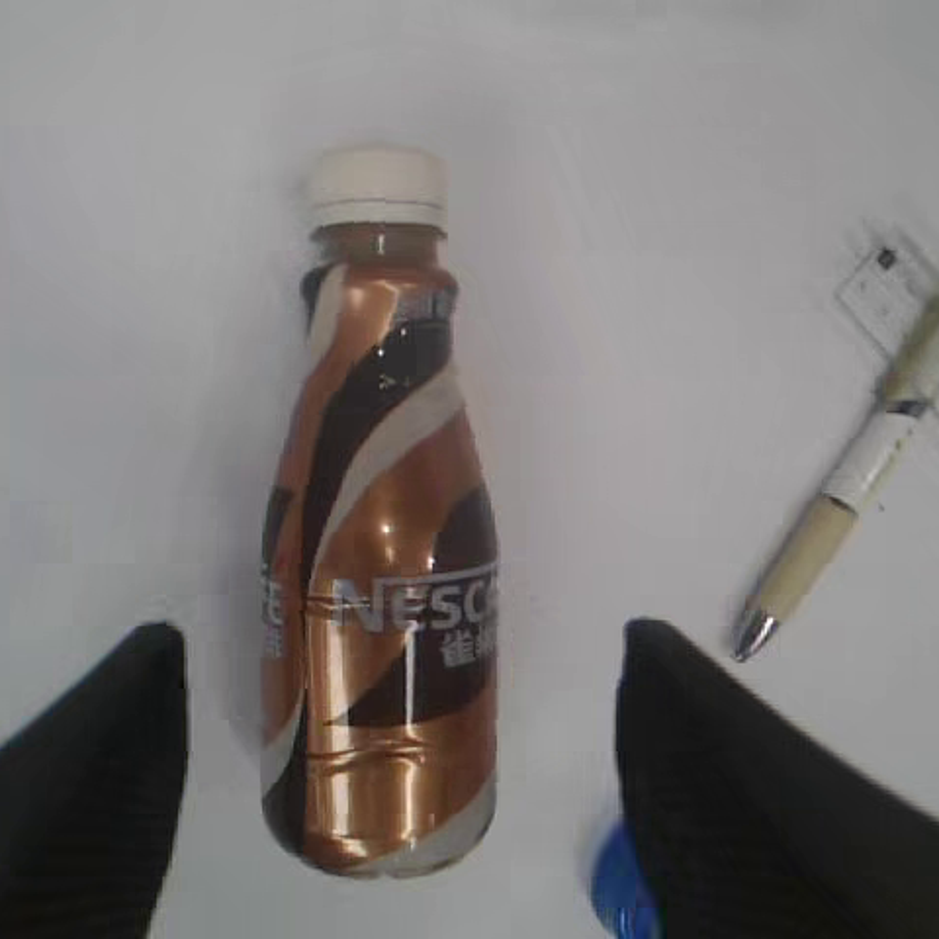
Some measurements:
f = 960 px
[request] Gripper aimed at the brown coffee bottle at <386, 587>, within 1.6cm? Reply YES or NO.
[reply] NO.
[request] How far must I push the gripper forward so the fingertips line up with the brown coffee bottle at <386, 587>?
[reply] ~8.1cm.
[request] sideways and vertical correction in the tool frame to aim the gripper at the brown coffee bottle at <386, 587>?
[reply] Left by 0.3cm and down by 3.2cm.
